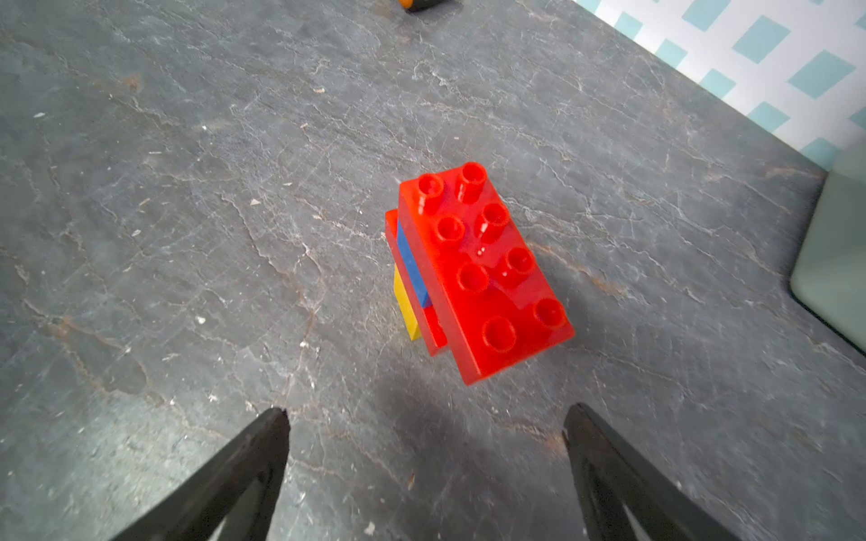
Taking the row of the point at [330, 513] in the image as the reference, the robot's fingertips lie above it.
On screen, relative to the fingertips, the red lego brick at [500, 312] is higher.
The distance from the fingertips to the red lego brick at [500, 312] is 0.043 m.
